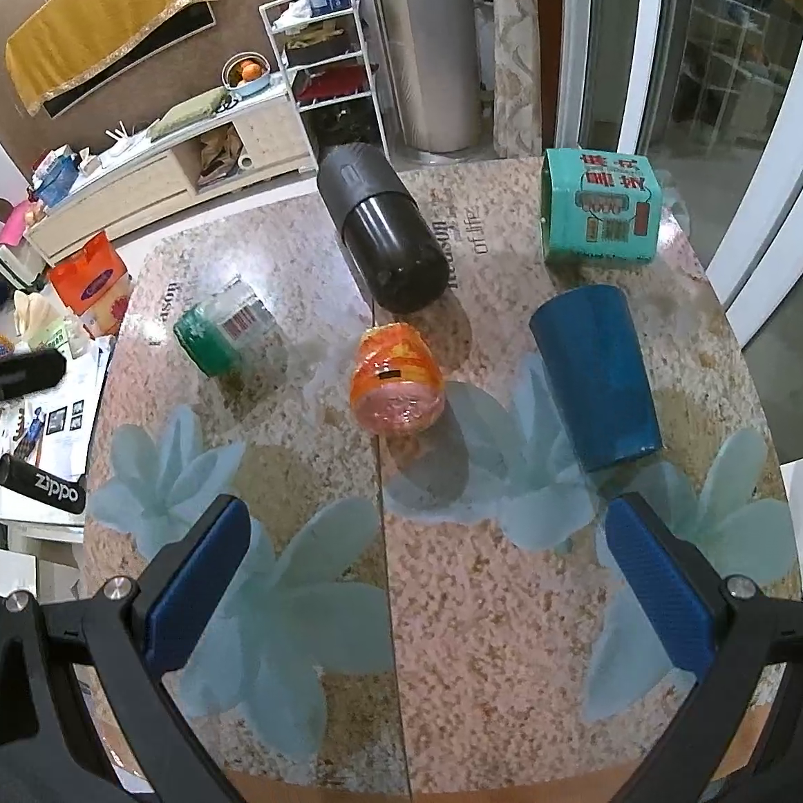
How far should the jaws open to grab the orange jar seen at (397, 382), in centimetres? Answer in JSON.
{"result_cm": 6}
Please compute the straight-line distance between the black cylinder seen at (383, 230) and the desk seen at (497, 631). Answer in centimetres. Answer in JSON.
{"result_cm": 30}
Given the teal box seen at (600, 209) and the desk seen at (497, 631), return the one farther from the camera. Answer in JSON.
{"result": "teal box"}
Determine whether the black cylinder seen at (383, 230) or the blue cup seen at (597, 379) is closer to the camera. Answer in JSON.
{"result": "blue cup"}
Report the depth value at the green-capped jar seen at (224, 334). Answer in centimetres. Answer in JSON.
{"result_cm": 32}
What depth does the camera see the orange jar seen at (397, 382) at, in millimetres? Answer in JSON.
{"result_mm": 260}
